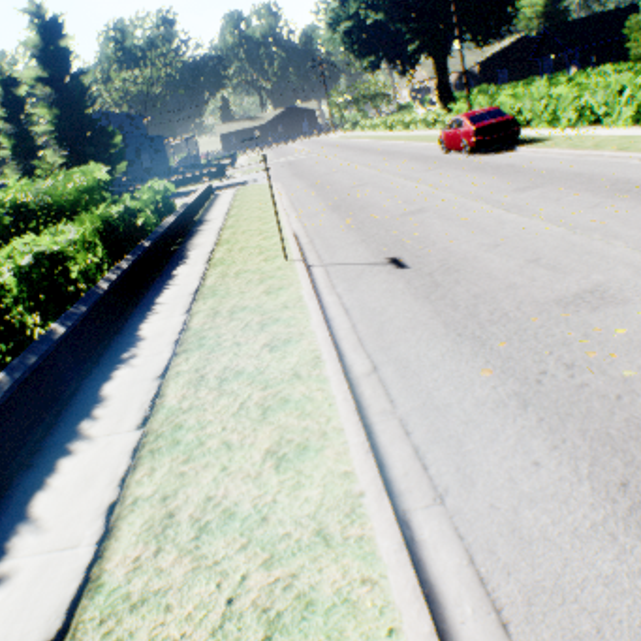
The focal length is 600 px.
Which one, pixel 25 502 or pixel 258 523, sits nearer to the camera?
pixel 258 523

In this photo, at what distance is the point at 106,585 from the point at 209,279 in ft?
28.0

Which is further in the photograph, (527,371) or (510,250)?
(510,250)

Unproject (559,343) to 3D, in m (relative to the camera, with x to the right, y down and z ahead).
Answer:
(2.36, 0.18, 6.73)

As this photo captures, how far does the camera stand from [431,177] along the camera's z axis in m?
20.8

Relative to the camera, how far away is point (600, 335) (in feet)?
22.1

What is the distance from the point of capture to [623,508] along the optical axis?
430cm

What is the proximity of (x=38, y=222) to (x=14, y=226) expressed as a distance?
38.7 inches

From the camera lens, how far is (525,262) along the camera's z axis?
9.61 metres

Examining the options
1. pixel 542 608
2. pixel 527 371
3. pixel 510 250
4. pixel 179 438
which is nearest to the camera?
pixel 542 608

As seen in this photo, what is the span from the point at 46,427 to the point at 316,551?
12.7ft

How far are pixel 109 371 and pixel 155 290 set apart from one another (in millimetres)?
4417

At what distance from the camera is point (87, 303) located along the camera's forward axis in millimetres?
8908

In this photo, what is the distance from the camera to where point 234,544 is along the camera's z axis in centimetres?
425

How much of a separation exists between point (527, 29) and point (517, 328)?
87075 mm

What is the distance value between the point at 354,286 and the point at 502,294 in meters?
2.45

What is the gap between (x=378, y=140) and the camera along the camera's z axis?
48.3 meters

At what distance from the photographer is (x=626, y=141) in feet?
61.7

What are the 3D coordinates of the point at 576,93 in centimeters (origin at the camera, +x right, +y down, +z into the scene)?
(989, -909, 2496)

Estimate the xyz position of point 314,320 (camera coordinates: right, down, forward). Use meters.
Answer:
(-0.12, -0.03, 8.42)

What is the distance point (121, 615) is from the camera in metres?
3.75

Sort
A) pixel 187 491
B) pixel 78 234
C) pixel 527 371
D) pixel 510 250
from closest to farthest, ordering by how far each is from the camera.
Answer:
pixel 187 491
pixel 527 371
pixel 510 250
pixel 78 234
